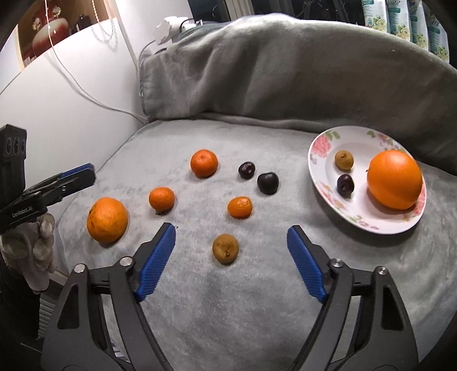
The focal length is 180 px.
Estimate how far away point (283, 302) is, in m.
0.122
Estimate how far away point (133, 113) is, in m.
0.444
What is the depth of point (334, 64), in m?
0.175
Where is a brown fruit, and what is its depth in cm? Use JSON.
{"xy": [225, 248], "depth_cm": 15.7}
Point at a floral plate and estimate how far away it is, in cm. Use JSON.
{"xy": [323, 183], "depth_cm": 17.3}
